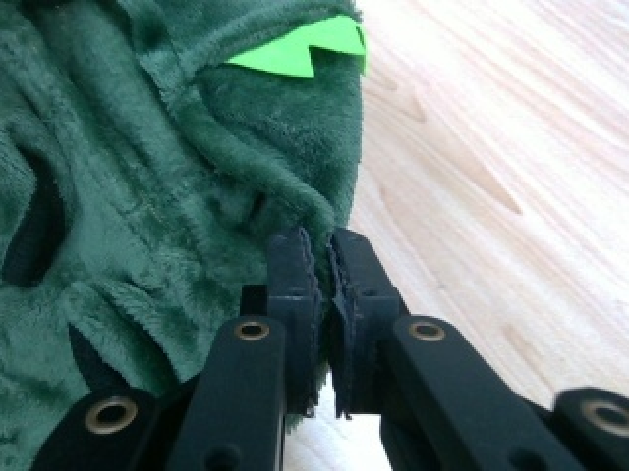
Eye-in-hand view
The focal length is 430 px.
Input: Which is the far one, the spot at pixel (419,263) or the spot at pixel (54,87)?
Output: The spot at pixel (419,263)
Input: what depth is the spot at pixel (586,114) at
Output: 26.6 cm
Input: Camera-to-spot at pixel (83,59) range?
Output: 11.7 cm
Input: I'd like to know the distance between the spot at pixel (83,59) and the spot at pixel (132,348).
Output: 8.3 cm
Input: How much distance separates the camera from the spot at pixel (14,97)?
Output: 12.0 cm
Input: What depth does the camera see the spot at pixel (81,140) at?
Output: 11.6 cm
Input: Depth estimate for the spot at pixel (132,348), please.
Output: 11.3 cm
